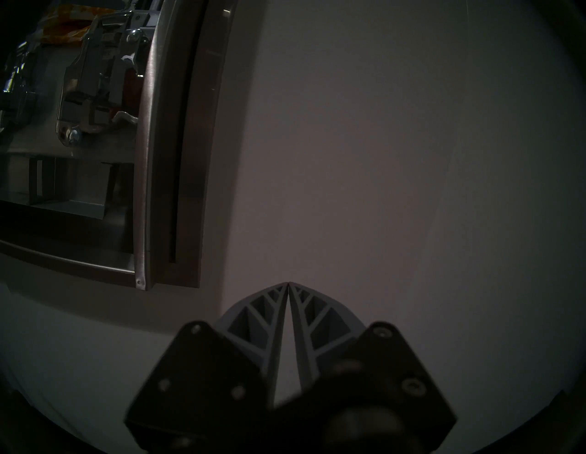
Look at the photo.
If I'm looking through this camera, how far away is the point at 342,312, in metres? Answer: approx. 0.086 m
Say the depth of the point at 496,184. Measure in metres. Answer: approx. 0.236 m
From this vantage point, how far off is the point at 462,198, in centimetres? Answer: approx. 23.5 cm
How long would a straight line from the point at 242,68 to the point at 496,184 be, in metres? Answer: approx. 0.317 m
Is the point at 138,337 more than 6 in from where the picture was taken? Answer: yes
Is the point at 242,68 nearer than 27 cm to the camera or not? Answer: yes
